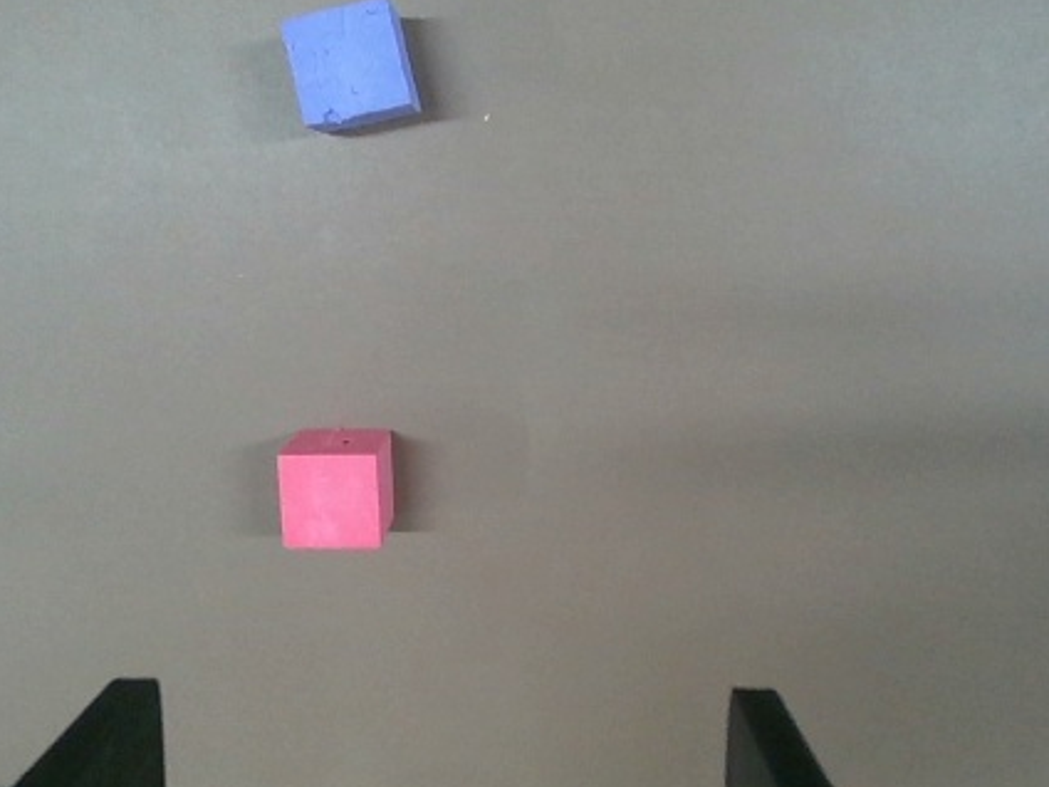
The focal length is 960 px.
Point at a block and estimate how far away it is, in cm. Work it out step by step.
Pixel: (355, 82)
Edges: (337, 6), (364, 124)
Span in the image = √((364 - 337)² + (124 - 6)²) = 121 px
Actual span ≈ 6.5 cm
Depth = focal length × actual span / span in the image = 960 × 6.5 / 121 = 51.6 cm
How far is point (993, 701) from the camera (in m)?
0.653
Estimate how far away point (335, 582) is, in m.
0.644
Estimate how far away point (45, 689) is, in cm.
66.1
